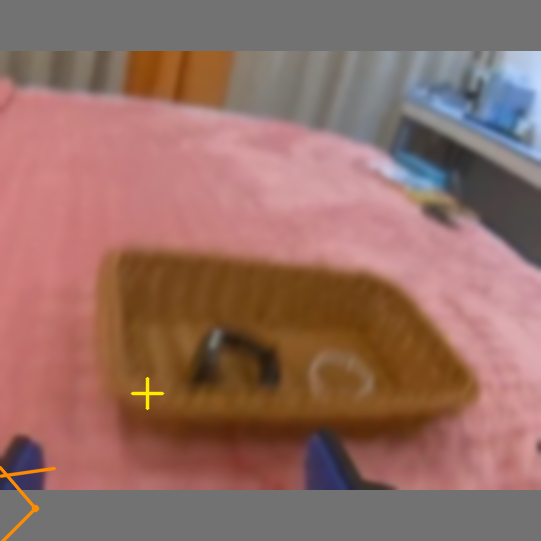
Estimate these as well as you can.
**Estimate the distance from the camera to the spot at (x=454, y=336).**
573 mm

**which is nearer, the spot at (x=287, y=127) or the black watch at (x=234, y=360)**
the black watch at (x=234, y=360)

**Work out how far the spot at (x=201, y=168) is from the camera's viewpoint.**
888 mm

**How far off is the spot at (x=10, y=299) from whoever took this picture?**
397 mm

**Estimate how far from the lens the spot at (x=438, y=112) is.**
2067 mm

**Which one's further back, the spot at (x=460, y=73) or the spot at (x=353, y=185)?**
the spot at (x=460, y=73)

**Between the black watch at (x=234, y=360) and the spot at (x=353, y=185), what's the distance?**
773 mm

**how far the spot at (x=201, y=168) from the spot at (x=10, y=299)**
541 mm

